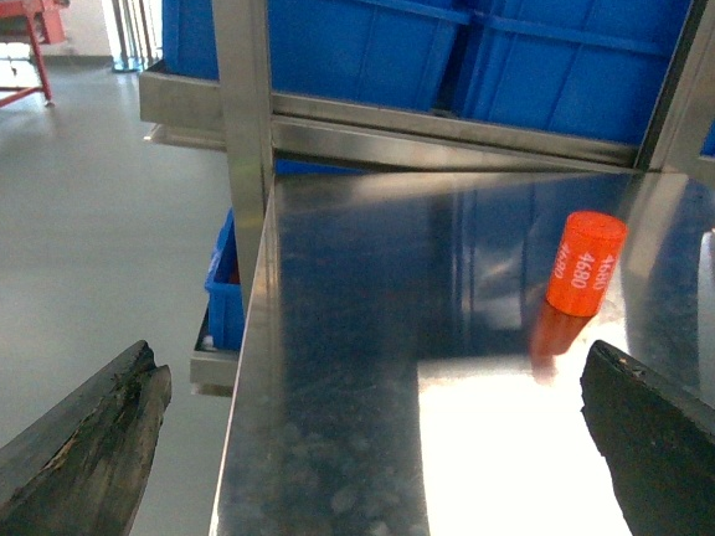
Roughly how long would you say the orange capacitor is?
Approx. 9.1 centimeters
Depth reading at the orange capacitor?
Approx. 40.9 centimeters
